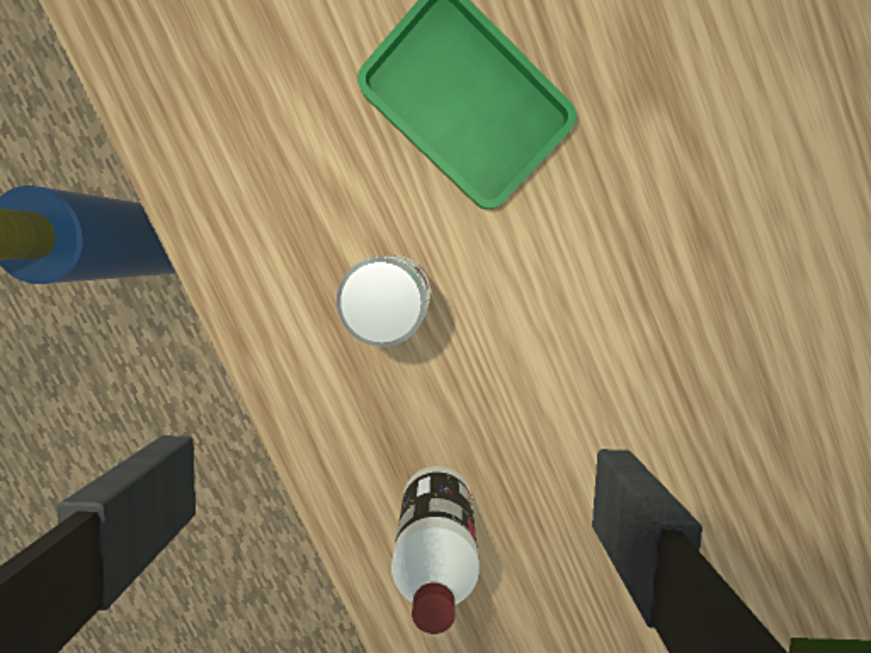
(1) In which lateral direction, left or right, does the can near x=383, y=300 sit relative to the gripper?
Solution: Left
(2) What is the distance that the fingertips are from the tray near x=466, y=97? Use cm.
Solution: ~41.7 centimeters
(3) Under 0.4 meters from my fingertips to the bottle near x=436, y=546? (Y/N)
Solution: Y
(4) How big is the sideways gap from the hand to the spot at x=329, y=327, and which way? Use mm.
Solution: 95 millimeters left
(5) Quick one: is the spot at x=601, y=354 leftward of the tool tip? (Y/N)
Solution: N
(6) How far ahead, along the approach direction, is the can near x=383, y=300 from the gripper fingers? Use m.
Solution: ~0.248 meters
